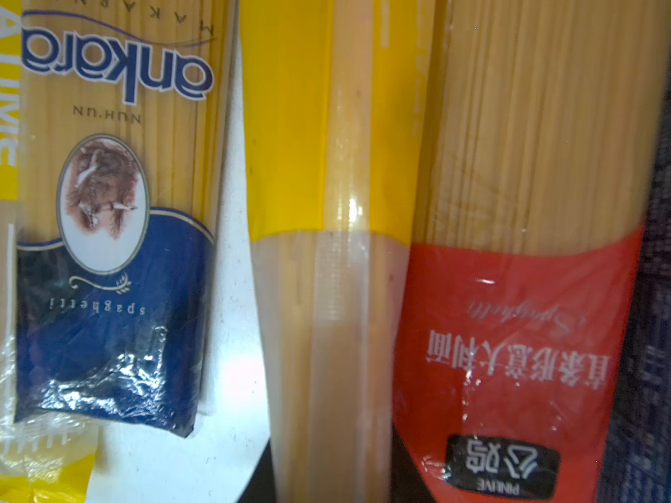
1. farther from camera: the surface at (424, 364) or the surface at (190, 352)?
the surface at (190, 352)
2. Would you say the surface at (62, 397) lies more than 6 centimetres from where the camera is?
yes
3. how far away is the surface at (425, 452) from the camera in this shot
Round it. Write numbers in words.
eleven centimetres
4. What's the distance from my viewpoint to the surface at (221, 224)? Round it. Write numbers in words.
fourteen centimetres
